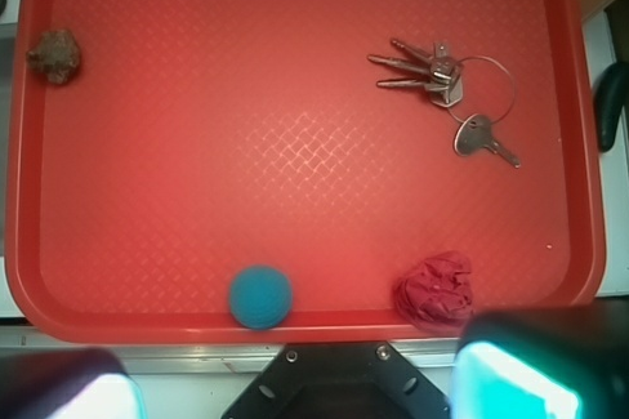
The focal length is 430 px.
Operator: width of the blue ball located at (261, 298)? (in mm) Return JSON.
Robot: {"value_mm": 40}
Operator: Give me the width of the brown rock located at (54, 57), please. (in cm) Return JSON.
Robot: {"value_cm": 3.3}
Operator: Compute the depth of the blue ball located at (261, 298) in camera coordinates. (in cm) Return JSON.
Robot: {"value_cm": 27.0}
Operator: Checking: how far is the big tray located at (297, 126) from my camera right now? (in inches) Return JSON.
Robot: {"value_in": 12.2}
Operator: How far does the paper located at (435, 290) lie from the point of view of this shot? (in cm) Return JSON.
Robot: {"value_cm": 27.7}
